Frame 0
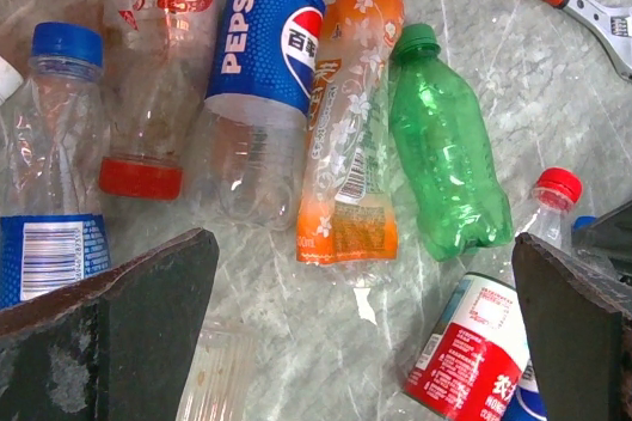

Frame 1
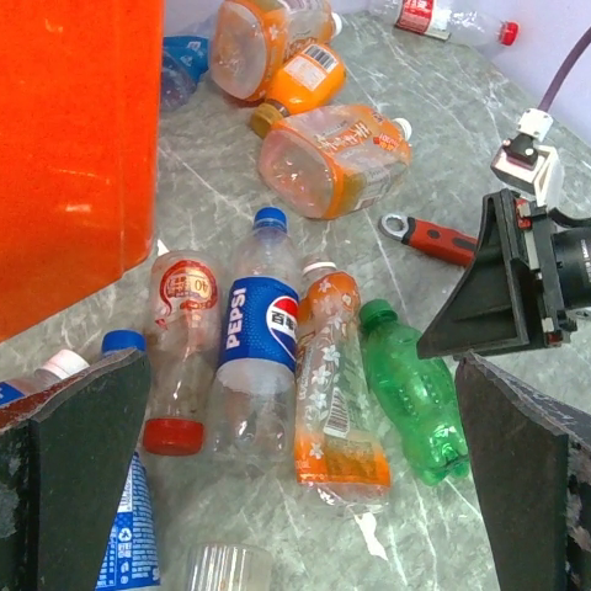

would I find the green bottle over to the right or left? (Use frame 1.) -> Right.
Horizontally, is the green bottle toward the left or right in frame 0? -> Right.
